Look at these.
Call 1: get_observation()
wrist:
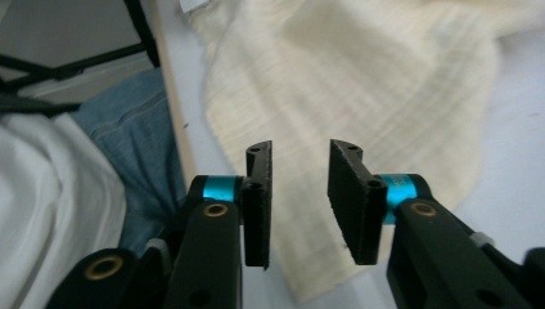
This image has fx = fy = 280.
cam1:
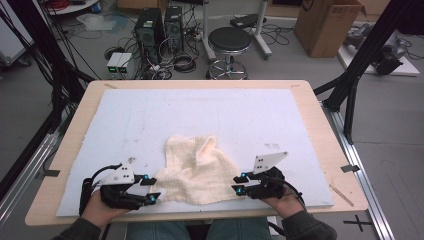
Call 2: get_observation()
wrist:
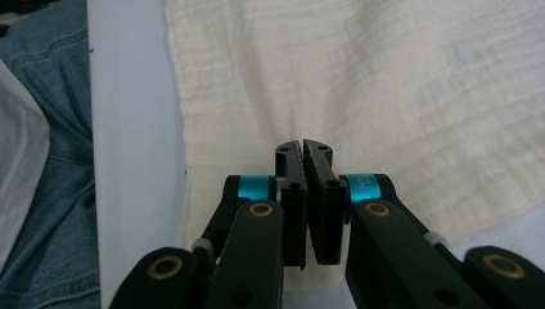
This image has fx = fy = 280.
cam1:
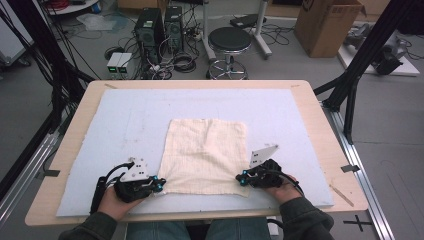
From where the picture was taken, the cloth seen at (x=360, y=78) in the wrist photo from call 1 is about 19.5 cm away.
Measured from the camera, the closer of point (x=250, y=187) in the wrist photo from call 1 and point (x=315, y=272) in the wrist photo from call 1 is point (x=250, y=187) in the wrist photo from call 1.
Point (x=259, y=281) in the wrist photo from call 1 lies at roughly 13.4 cm from the camera.
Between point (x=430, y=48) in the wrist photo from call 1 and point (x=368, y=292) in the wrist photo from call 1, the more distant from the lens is point (x=430, y=48) in the wrist photo from call 1.
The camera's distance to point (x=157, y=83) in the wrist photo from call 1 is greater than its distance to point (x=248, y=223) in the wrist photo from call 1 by 26.5 cm.
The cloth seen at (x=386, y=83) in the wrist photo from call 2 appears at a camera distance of 13.4 cm.
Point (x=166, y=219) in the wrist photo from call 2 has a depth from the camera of 11.4 cm.
